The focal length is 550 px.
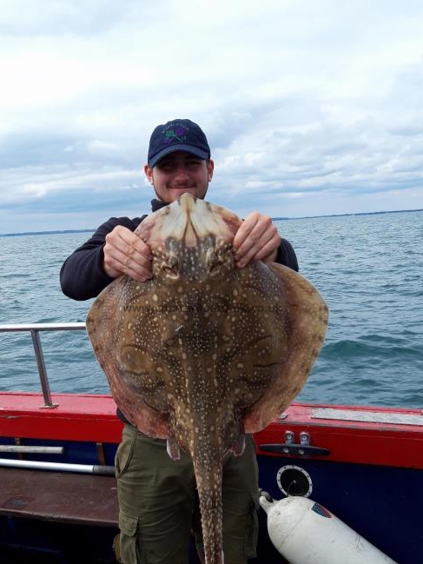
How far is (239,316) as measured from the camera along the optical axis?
207 centimetres

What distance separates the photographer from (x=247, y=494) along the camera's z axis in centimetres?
289

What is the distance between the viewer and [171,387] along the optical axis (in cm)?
214

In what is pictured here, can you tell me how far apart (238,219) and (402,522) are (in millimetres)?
2610

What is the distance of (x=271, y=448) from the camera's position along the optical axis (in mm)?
3685

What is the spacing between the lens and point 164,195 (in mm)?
2947

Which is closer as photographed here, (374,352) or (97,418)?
(97,418)

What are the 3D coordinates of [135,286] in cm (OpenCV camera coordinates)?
(-30, 2, 215)

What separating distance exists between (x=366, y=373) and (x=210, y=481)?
26.7 ft

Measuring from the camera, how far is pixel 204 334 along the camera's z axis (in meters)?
2.04

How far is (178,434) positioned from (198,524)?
1.06 m

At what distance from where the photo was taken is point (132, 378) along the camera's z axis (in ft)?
7.35

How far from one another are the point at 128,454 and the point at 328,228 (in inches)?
2327

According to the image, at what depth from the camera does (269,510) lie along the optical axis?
11.9ft

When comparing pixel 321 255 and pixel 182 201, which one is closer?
pixel 182 201

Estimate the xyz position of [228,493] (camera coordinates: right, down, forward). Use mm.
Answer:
(87, 1112, 2843)

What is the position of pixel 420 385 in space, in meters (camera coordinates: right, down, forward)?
(3.40, 1.68, 8.89)

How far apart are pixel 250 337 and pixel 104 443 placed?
2.63 metres

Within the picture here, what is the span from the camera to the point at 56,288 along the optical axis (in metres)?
23.2

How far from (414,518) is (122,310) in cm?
258

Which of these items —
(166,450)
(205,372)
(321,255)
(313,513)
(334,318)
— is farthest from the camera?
(321,255)

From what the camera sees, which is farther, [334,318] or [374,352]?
[334,318]

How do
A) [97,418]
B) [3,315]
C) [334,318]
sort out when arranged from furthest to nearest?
[3,315], [334,318], [97,418]
